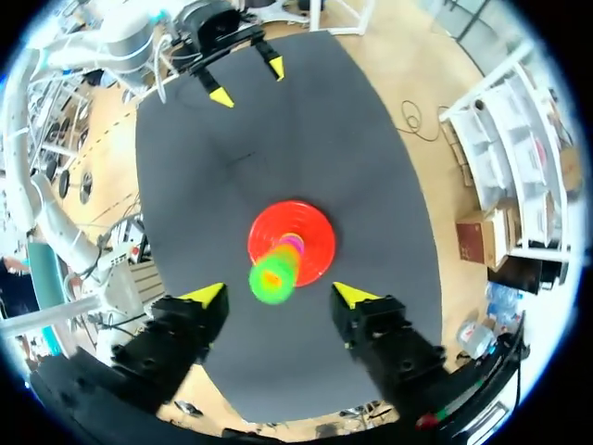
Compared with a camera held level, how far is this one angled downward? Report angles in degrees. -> Around 89 degrees.
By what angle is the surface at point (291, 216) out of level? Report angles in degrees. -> Around 2 degrees.
